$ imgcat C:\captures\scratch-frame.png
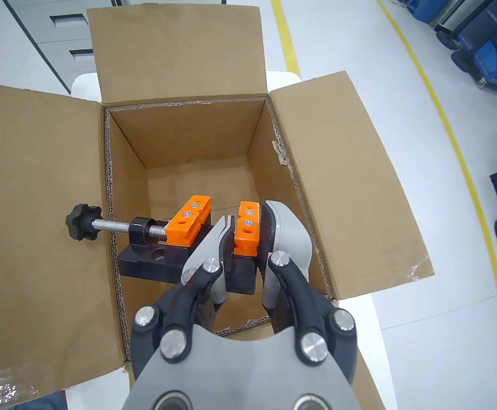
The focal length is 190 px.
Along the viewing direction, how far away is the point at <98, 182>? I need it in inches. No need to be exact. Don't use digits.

Eight inches.

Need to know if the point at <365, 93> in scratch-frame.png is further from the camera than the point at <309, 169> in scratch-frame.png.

Yep.

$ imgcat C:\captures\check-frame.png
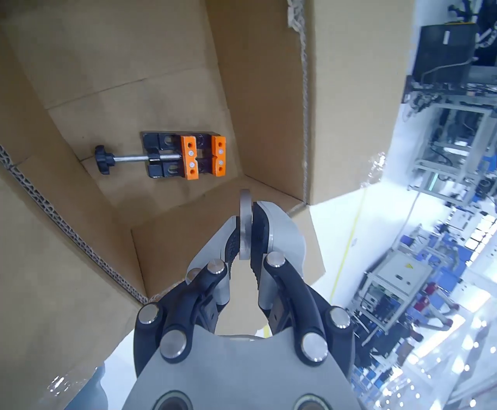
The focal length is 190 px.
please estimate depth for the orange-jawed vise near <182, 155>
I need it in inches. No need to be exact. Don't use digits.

Ten inches.

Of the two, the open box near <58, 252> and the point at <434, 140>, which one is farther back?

The point at <434, 140>.

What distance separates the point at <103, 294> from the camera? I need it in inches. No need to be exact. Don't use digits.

Six inches.

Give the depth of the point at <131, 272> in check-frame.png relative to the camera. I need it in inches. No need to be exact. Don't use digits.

Eight inches.

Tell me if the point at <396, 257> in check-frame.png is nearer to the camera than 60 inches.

Nope.

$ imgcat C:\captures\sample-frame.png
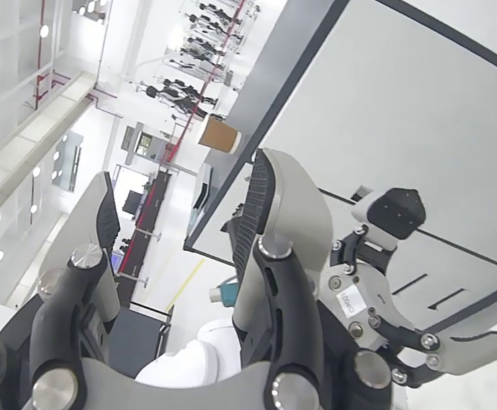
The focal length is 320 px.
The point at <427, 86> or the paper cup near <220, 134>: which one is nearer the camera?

The point at <427, 86>.

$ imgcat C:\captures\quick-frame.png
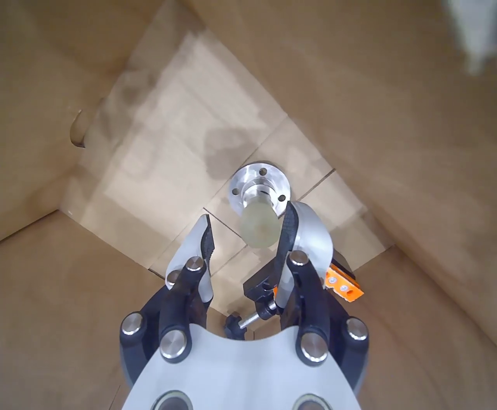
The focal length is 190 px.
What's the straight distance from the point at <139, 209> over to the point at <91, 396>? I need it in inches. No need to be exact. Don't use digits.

Six inches.

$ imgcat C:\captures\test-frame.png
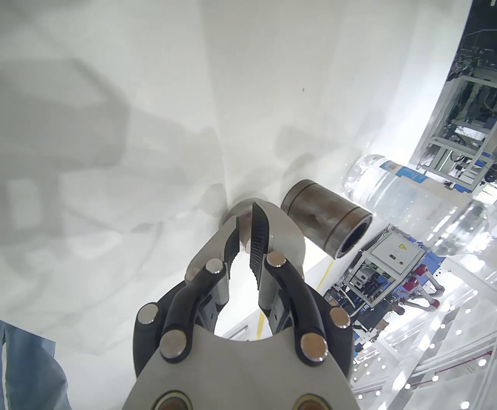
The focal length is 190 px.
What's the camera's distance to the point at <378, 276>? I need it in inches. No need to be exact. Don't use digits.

One hundred fifty-four inches.

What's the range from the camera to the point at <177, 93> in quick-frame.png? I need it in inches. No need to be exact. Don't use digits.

Six inches.

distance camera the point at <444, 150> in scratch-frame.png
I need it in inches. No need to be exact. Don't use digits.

Fifty-five inches.

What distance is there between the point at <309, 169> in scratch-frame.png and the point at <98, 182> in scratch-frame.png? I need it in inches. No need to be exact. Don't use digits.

Ten inches.

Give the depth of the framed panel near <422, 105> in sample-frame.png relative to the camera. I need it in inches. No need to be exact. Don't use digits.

Twenty-three inches.

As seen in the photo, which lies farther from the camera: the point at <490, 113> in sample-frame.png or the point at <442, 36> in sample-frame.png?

The point at <490, 113> in sample-frame.png.

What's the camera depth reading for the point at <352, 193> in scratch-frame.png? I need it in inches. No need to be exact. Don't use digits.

Nine inches.

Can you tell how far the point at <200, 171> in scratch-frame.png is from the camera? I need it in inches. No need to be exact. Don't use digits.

Sixteen inches.

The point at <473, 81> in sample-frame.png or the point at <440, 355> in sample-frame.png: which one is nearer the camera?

The point at <440, 355> in sample-frame.png.

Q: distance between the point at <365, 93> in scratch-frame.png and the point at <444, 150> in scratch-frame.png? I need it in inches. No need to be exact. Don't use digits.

Thirty-one inches.

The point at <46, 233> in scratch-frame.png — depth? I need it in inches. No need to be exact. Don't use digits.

Seven inches.

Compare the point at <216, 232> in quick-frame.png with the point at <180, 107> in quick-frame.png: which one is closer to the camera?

The point at <180, 107> in quick-frame.png.

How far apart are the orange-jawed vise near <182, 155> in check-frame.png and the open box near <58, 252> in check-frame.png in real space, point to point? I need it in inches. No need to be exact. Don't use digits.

Seven inches.

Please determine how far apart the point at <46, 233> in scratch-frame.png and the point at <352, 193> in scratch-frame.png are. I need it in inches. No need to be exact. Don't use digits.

Thirteen inches.

